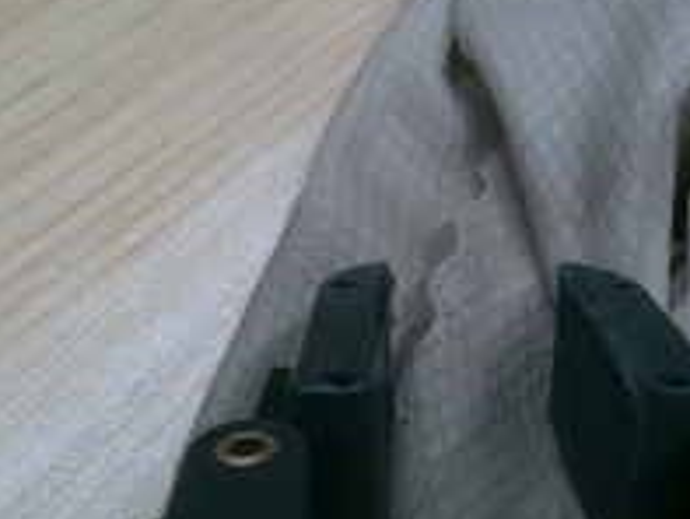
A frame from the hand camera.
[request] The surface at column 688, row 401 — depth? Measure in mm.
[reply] Somewhere near 66 mm.
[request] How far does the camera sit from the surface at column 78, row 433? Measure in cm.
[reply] It's about 11.2 cm away.
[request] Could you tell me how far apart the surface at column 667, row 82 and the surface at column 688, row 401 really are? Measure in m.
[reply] Approximately 0.065 m.
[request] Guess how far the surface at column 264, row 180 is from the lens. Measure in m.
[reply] 0.129 m or so.
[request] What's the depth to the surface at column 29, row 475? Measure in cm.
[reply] It's about 11.0 cm away.
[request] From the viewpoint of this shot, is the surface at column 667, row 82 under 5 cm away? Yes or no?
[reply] No.
